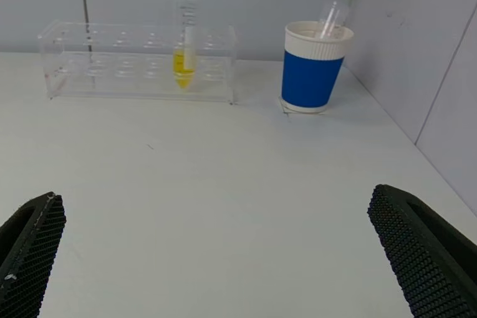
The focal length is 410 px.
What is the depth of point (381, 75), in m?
0.535
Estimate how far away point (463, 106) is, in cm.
37.2
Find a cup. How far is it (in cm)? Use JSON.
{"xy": [314, 53], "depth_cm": 45.0}
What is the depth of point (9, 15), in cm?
62.8
